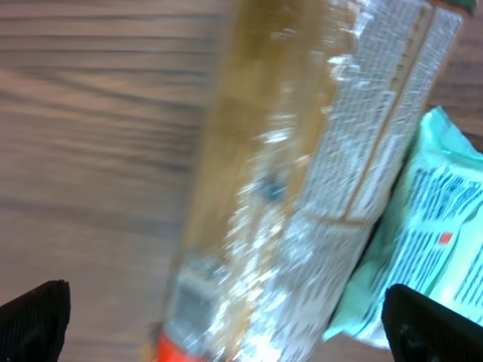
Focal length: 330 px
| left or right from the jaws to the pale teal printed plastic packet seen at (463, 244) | right |
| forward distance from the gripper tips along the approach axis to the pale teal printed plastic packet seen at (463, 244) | 0.04 meters |
